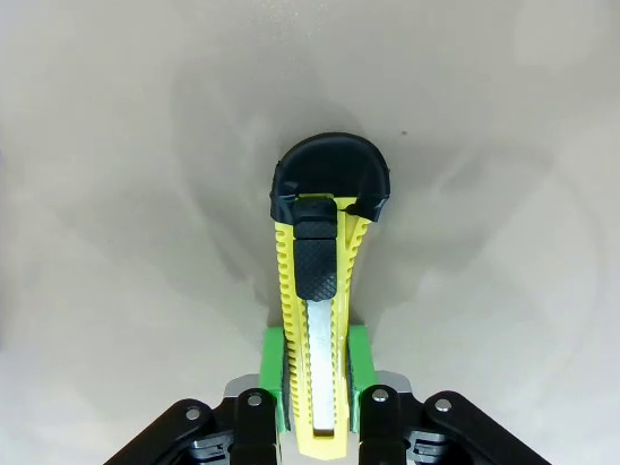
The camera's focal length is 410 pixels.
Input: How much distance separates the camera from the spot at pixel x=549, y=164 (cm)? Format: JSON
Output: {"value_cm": 13.2}
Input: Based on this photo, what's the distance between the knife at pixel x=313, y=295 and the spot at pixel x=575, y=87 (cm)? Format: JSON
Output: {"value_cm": 11.9}
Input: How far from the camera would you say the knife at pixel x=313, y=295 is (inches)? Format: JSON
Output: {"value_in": 4.9}
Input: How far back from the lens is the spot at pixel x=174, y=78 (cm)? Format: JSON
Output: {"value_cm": 12.6}
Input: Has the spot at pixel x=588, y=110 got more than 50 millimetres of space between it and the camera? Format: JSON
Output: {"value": true}
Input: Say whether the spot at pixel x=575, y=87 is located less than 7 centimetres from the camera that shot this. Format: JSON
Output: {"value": false}
